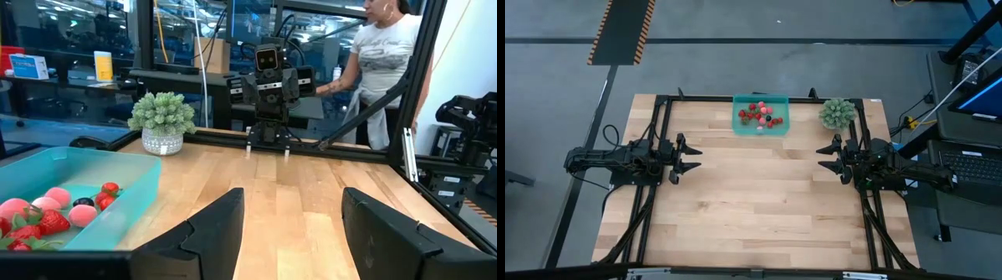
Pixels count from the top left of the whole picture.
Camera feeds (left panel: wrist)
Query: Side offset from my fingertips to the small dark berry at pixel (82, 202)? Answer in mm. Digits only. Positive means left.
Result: +282
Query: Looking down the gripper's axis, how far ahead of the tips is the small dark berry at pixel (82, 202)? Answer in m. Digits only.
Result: 0.243
